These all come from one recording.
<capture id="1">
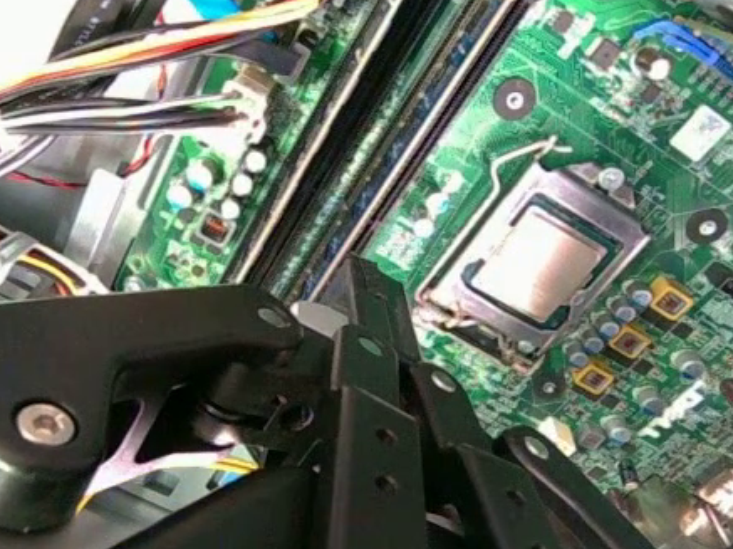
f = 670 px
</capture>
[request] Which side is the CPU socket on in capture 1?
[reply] Right
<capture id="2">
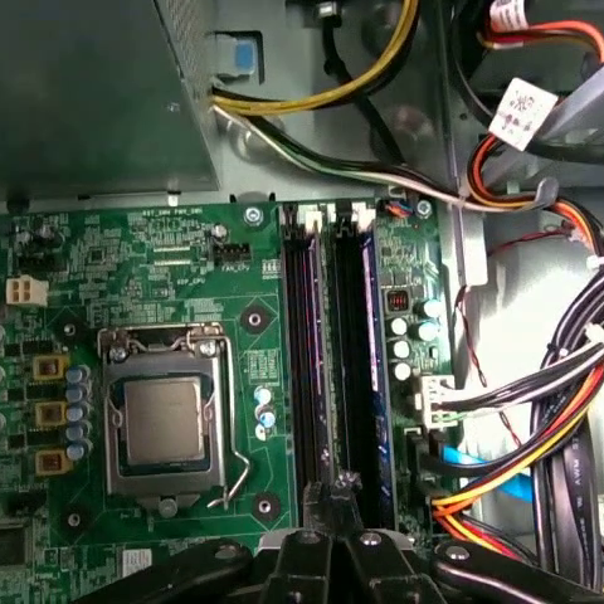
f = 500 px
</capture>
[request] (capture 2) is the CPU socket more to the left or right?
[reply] Left
